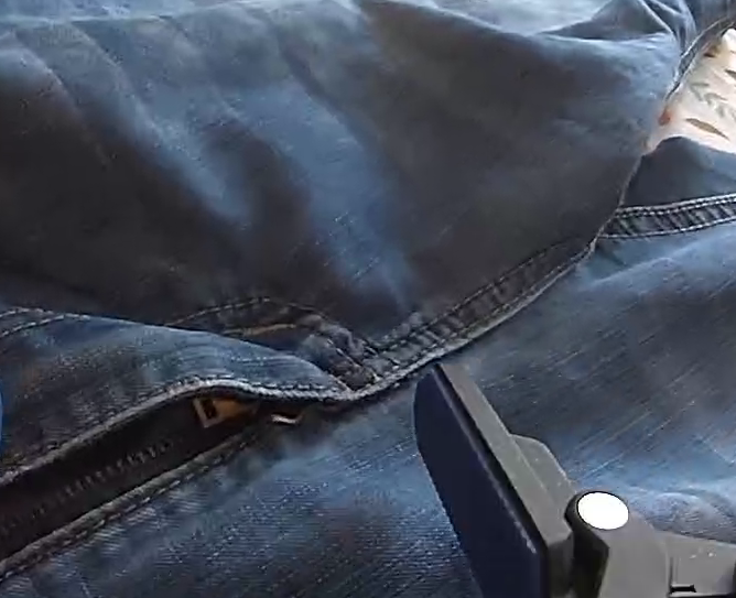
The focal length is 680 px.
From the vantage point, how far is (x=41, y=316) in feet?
0.438

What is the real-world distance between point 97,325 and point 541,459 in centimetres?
9.2

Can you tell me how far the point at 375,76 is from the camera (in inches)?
7.39

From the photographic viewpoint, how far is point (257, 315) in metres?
0.148

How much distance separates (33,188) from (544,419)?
128 millimetres

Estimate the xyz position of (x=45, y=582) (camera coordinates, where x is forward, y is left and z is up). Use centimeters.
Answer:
(10.4, 5.3, -5.2)

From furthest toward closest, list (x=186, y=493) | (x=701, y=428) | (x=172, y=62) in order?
1. (x=172, y=62)
2. (x=701, y=428)
3. (x=186, y=493)

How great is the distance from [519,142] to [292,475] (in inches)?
4.16

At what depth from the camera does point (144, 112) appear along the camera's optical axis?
0.514ft

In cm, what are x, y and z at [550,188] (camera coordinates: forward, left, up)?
(17.3, -4.9, 2.7)

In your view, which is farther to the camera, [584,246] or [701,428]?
[584,246]

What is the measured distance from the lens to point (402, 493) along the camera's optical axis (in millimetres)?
126

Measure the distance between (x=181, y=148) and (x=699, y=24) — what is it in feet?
0.915

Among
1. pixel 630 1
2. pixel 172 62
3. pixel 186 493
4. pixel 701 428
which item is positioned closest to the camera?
pixel 186 493

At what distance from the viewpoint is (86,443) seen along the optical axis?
121mm

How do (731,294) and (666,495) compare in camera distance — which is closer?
(666,495)

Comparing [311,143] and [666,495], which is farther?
[311,143]

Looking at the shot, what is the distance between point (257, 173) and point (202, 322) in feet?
0.131

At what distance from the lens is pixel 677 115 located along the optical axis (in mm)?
267

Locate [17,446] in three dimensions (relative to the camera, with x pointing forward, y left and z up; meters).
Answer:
(0.118, 0.066, -0.031)

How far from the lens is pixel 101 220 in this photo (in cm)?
14.7

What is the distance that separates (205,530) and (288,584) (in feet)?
0.060

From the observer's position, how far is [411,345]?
15.1 centimetres
